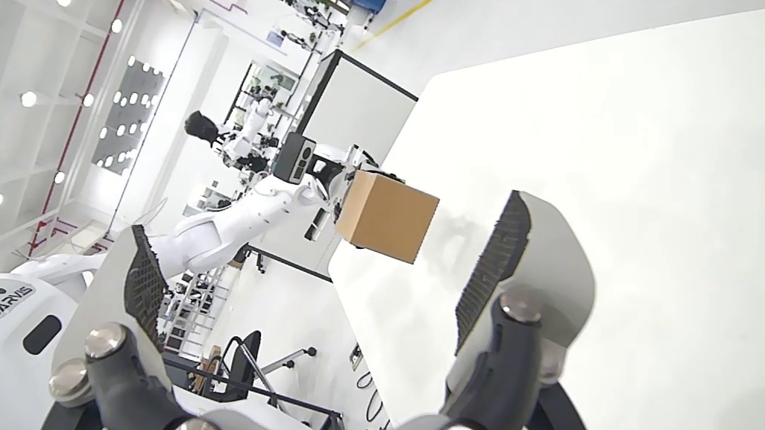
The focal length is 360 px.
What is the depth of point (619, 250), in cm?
32.0
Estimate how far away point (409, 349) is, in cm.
53.7
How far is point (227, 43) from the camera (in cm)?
599.1
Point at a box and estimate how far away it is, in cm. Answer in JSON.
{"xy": [385, 215], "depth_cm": 39.1}
